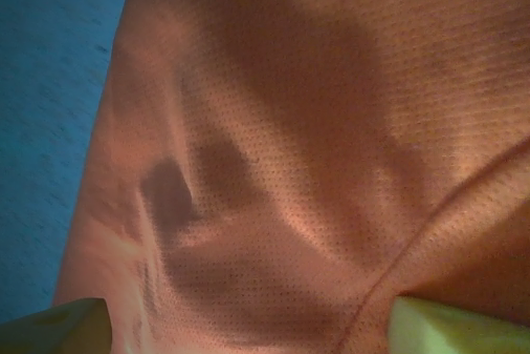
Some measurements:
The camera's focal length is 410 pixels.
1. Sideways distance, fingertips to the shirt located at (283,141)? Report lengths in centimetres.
0.8 right
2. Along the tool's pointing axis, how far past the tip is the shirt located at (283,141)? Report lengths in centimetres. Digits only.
2.4
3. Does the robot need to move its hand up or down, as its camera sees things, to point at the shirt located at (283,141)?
up
